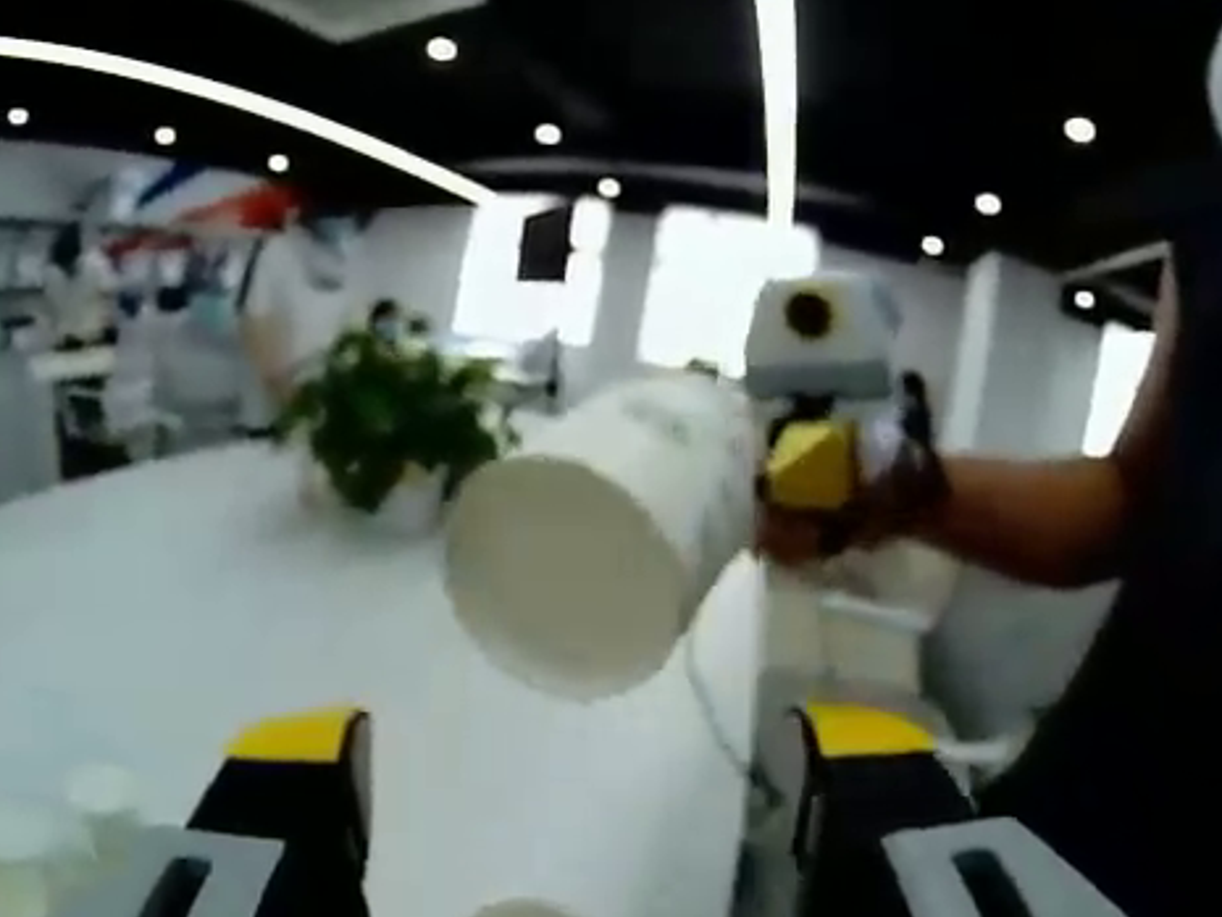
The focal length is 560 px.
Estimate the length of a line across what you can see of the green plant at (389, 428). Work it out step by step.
True size ≈ 25.8 cm
Edges: (334, 484), (456, 361)
Size in pixels = sqrt((456 - 334)^2 + (484 - 361)^2) = 173 px
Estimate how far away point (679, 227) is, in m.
4.948
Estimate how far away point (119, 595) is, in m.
0.513
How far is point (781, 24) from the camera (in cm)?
158.0
